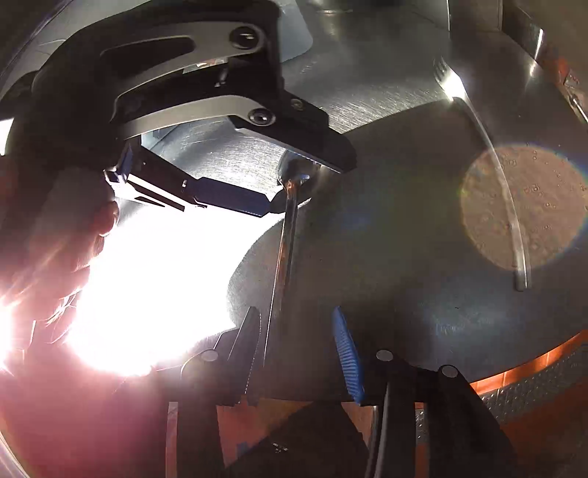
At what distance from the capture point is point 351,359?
8.1 cm

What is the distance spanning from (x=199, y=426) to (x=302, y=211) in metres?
0.124

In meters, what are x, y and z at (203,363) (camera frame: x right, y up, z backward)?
(-0.033, -0.042, -0.072)

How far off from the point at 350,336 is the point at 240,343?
4.6cm

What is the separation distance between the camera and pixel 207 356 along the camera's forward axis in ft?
0.251

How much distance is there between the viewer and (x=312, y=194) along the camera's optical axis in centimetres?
13.8

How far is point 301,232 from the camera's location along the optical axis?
13.8cm

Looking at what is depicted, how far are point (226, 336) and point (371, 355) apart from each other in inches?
2.37

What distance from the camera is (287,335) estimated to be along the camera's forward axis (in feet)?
0.422

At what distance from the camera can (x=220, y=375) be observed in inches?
2.71

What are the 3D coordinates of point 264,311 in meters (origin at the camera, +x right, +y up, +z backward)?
(-0.018, -0.038, -0.141)

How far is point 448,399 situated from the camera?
50mm

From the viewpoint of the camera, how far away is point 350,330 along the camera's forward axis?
0.096 meters

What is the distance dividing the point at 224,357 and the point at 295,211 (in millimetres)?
91

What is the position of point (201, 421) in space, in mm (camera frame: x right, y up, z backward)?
(-26, -50, -48)

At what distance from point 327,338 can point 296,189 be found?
9.0 cm

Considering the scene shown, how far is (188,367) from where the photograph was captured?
6.9cm
